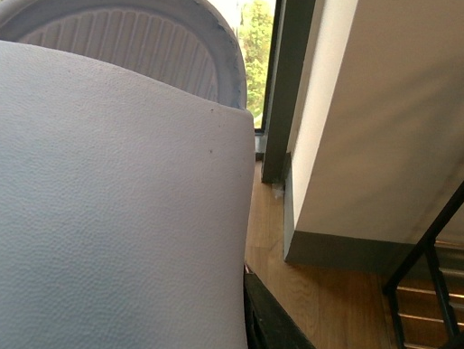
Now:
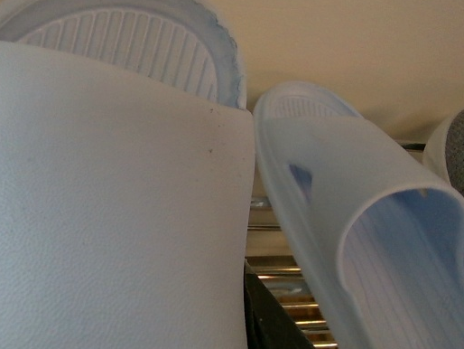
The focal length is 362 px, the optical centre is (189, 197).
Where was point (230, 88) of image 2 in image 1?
moved
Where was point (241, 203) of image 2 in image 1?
moved
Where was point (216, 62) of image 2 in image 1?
moved
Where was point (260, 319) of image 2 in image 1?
on the gripper
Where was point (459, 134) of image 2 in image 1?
out of view
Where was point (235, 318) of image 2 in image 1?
on the gripper
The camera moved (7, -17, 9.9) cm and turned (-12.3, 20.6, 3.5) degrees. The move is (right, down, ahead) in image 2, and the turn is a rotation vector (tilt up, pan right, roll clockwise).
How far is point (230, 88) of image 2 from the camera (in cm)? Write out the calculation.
Match in image 1: it moved, so can't triangulate
Depth ~ 10.1 cm
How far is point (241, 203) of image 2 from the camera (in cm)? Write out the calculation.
Match in image 1: it moved, so can't triangulate
Depth ~ 8.0 cm
